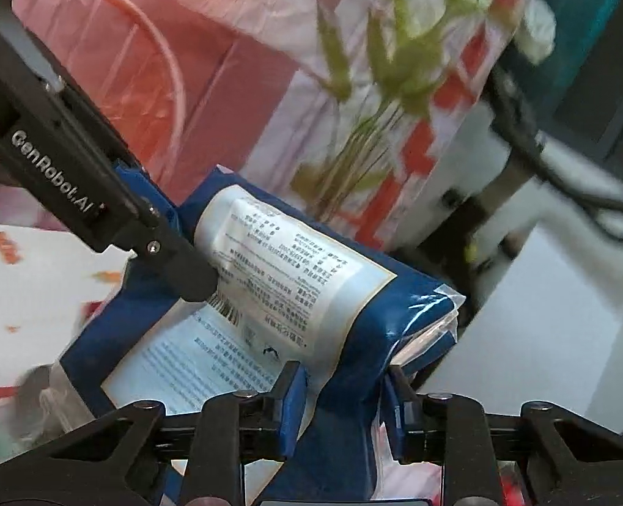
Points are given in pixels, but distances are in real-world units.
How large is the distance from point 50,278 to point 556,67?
1.50m

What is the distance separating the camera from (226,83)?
0.55m

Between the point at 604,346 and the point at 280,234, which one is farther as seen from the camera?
the point at 604,346

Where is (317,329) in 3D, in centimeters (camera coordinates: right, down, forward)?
(0.2, 2.3, 13.6)

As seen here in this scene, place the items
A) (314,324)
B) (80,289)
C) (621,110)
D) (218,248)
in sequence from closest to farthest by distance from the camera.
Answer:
(314,324) < (218,248) < (80,289) < (621,110)

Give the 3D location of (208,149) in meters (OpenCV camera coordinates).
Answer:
(-0.140, -0.140, 0.596)

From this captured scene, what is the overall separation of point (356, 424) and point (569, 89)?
148.2 cm

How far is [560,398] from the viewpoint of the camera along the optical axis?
78.2 centimetres

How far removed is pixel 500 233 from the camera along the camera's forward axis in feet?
3.18

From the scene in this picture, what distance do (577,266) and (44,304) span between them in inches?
42.85

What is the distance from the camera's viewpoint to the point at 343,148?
2.371 feet

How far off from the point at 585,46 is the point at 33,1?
1.52 meters

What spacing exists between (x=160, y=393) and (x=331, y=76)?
565mm

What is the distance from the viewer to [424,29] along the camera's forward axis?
0.65 metres

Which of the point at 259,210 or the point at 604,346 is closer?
the point at 259,210

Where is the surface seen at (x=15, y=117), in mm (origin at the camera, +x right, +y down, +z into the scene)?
(-87, -40, 108)

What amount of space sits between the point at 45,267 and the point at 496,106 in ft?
2.68

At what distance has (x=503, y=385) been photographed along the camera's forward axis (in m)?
0.79

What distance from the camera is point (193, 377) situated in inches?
6.18

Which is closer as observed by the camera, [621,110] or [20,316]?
[20,316]

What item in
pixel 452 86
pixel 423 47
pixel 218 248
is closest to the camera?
pixel 218 248

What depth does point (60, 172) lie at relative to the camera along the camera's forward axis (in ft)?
0.39

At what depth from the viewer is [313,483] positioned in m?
0.14
